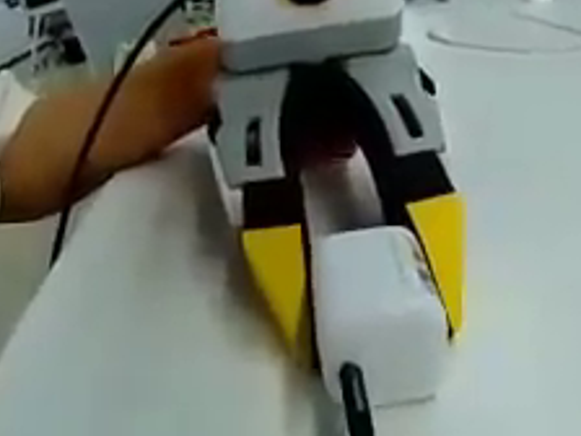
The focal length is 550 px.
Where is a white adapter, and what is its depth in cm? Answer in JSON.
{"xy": [379, 315], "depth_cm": 14.9}
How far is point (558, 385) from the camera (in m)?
0.167
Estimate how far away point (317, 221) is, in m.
0.263
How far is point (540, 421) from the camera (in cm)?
15.5
